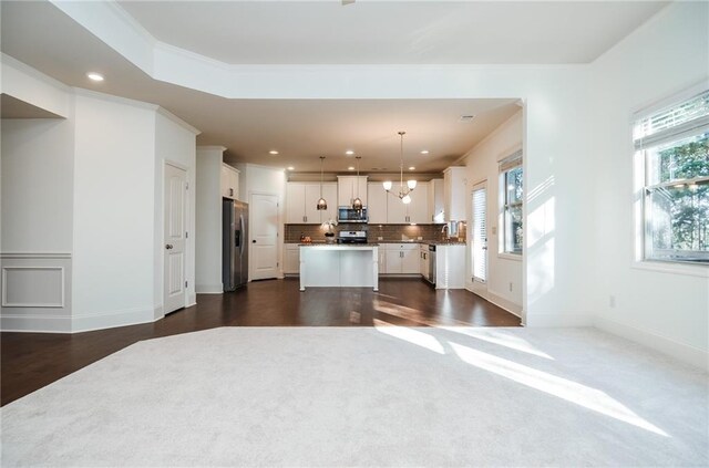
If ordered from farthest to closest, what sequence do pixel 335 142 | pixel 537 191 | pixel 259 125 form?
pixel 335 142
pixel 259 125
pixel 537 191

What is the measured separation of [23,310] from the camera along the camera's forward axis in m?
4.01

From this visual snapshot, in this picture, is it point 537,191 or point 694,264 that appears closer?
point 694,264

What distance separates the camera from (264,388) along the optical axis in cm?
243

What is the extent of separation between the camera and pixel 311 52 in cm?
386

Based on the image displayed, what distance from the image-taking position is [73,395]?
2.35m

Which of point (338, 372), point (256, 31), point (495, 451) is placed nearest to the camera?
point (495, 451)

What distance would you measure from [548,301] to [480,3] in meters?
3.24

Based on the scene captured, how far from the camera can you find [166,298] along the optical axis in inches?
188

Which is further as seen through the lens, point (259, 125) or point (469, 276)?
point (469, 276)

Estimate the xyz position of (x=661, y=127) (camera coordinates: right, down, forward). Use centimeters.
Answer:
(282, -98, 318)

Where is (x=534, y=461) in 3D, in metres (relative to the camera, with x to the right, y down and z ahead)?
(0.86, 1.09, 1.65)

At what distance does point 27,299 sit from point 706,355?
6681 millimetres

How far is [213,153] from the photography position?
6.63 metres

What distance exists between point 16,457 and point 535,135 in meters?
5.08

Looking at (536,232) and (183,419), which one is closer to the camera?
(183,419)

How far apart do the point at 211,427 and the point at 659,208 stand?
4128 millimetres

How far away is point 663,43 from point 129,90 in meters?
5.42

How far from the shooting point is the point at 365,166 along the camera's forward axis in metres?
8.55

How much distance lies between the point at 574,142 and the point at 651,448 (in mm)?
3409

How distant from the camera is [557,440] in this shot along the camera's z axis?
1.82 metres

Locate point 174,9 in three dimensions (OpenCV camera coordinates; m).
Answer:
(-1.61, -2.02, 3.10)

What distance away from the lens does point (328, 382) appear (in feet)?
8.36
